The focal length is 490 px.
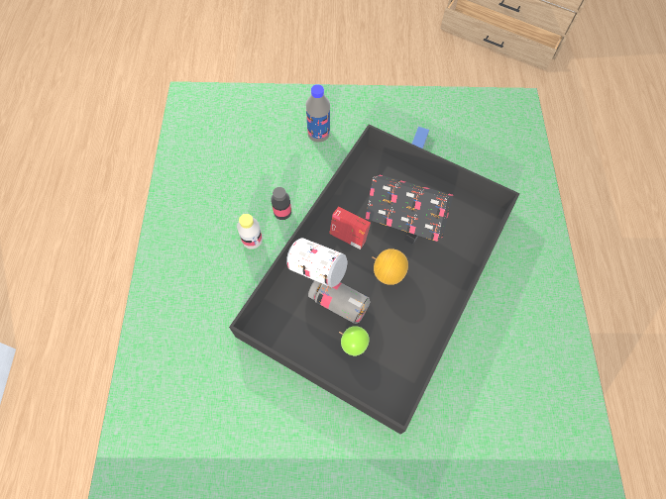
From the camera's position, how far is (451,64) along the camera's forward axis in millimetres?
2452

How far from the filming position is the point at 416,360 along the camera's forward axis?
3.441 feet

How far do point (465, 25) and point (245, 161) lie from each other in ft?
5.660

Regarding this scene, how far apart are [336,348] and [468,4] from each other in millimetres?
2210

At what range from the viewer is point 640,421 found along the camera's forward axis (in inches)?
68.39

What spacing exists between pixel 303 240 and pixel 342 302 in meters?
0.155

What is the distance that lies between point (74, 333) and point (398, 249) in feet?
4.449

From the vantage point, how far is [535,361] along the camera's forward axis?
1.053m

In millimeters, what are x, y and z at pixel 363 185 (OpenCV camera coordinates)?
(76, -159, 1235)

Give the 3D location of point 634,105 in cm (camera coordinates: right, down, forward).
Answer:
(144.8, -69.1, 235.2)

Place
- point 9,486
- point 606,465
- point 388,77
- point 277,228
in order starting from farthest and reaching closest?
point 388,77 → point 9,486 → point 277,228 → point 606,465

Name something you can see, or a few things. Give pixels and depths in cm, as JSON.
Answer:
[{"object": "can", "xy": [316, 262], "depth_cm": 100.5}, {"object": "box", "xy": [349, 228], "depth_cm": 111.8}, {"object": "bottle", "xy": [318, 115], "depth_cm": 119.9}]

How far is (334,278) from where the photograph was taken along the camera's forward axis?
1015mm

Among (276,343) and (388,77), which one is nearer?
(276,343)

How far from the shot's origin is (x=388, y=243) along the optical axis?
3.829ft

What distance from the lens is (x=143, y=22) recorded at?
2556 millimetres

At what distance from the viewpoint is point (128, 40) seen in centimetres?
250.2

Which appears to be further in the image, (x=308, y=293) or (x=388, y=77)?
(x=388, y=77)
